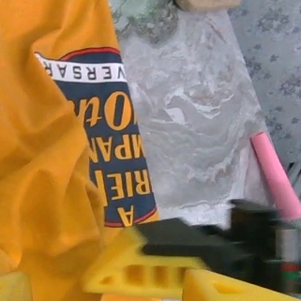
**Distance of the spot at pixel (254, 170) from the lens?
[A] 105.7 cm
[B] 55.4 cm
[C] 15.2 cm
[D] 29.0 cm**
B

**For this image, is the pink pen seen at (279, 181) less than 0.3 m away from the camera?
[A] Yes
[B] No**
B

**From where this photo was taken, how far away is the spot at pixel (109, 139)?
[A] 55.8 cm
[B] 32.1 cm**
B

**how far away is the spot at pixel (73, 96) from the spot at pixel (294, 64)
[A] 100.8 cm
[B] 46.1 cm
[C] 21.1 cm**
B

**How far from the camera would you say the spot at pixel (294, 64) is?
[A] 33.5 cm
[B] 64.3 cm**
B

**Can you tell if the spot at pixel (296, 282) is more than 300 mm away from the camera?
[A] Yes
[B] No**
B

